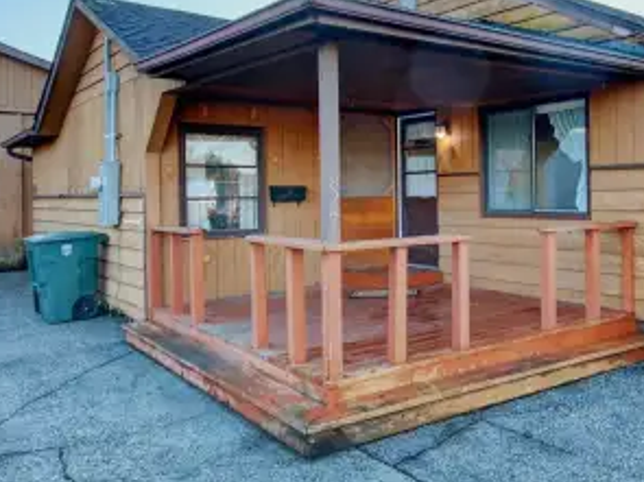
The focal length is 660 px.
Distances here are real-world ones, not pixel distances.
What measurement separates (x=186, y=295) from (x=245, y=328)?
6.24 ft

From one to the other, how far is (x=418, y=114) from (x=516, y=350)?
388 cm

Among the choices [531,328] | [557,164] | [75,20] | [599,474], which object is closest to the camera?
[599,474]

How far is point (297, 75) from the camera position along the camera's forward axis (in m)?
5.88

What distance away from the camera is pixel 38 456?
4.34m

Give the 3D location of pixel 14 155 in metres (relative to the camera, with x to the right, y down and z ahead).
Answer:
(-5.55, -1.67, 13.77)

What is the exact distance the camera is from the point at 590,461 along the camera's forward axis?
3.50m

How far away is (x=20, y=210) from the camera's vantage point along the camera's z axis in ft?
46.6

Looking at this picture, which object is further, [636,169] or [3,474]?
[636,169]

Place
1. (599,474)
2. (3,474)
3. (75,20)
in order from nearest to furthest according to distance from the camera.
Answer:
(599,474) → (3,474) → (75,20)

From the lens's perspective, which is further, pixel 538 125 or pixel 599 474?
pixel 538 125

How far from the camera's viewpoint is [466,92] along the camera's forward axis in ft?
20.9

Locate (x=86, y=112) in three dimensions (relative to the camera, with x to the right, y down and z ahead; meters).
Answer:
(-2.81, -1.64, 8.86)

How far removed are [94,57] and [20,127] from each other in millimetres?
6368

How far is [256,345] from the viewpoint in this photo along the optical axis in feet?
16.4

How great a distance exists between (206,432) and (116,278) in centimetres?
411

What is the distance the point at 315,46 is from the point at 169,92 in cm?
258

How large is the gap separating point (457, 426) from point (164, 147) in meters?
4.43

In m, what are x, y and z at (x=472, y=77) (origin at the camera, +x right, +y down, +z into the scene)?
(1.31, -1.44, 5.53)

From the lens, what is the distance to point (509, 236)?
22.1 feet

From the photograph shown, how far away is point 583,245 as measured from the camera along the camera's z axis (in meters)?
5.85

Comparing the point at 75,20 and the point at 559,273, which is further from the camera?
the point at 75,20

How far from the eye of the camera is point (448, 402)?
4.36 metres
